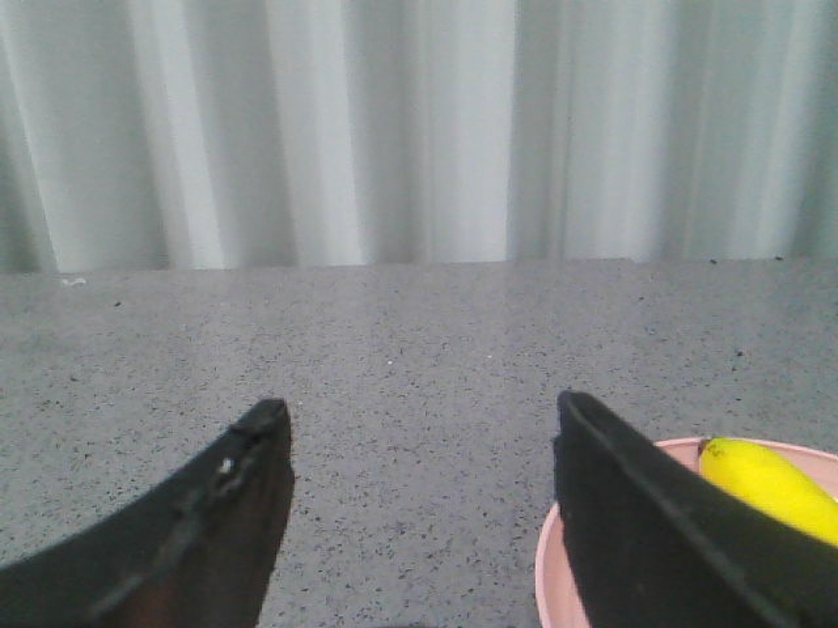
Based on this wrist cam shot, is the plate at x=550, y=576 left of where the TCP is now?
no
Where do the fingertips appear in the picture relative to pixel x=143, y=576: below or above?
In the picture, the fingertips are above pixel x=143, y=576.
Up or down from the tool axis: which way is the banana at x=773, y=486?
Move the gripper down.
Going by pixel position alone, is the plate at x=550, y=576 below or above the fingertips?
In the picture, the plate at x=550, y=576 is below the fingertips.
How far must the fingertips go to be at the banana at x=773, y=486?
Something like 23.0 centimeters.
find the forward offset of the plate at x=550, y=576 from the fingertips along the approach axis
11.2 centimeters more.
